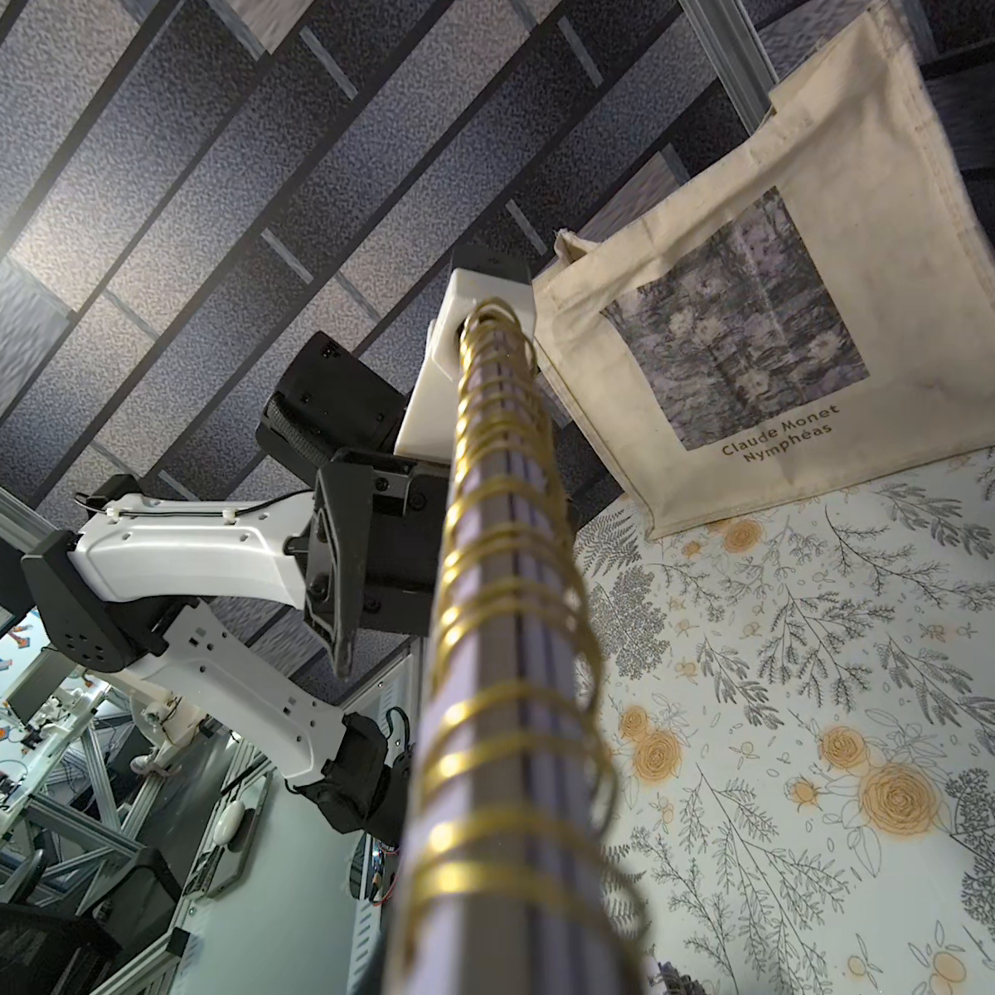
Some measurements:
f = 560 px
- Which way is the floral table covering from the fingertips, left or right, and how far (cm)? Roughly is fine. Return JSON. Use signs: + is right.
- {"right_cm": 28}
- How far must you still advance to be level with the floral table covering (cm)? Roughly is fine. Return JSON.
- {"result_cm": 19}
